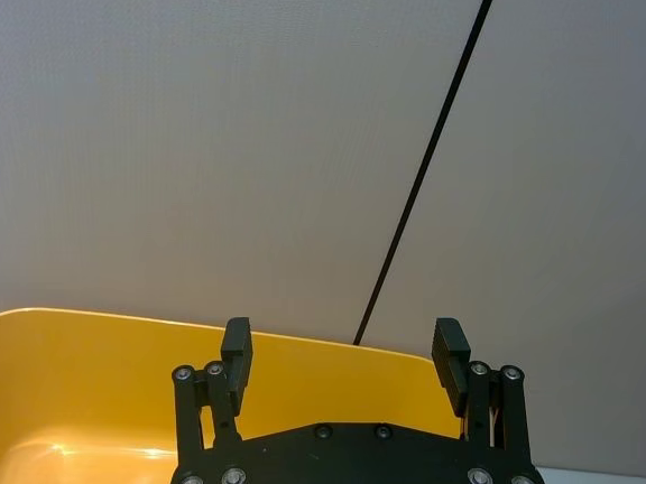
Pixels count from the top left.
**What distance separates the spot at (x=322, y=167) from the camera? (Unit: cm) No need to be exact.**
22

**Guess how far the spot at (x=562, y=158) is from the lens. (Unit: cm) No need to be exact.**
22

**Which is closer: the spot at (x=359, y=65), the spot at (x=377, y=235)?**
spot at (x=359, y=65)

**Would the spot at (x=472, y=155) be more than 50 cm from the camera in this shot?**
No.

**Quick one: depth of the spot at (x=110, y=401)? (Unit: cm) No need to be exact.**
29

